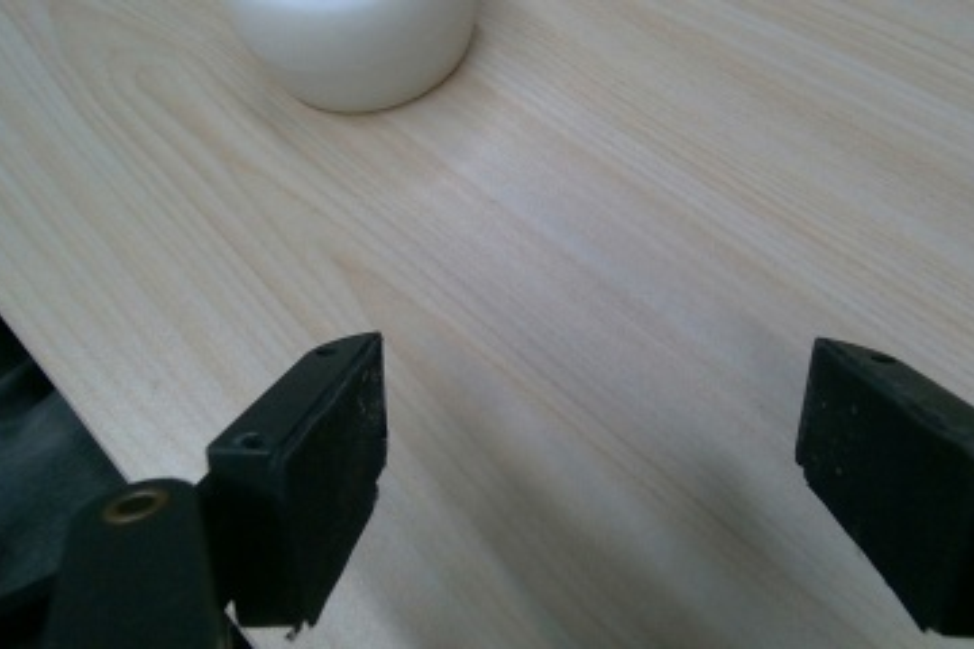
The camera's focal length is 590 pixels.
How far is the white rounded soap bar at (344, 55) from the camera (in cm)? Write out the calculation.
Real size ≈ 5.4 cm
Endpoints: (255, 55), (461, 55)
Size in the image = 461 - 255 = 206 px
Depth = focal length * real size / size in the image = 590 * 5.4 / 206 = 15.5 cm
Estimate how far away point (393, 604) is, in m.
0.117
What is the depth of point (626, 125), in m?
0.162
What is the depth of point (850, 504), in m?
0.084
